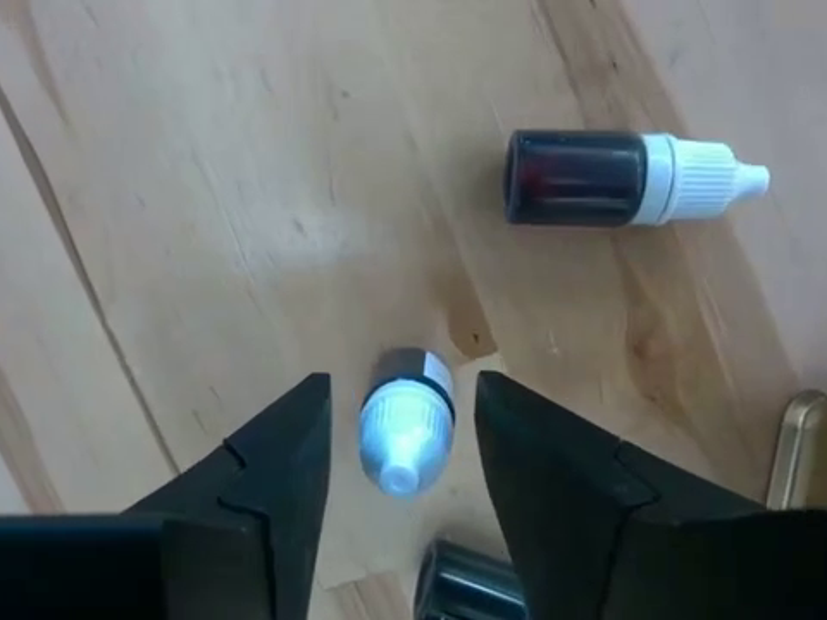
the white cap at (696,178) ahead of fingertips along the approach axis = 0.010 metres.
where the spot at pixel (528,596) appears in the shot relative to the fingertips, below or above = Below.
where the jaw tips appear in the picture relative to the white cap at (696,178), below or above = Below.
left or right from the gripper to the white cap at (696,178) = Right.
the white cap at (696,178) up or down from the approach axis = Up.
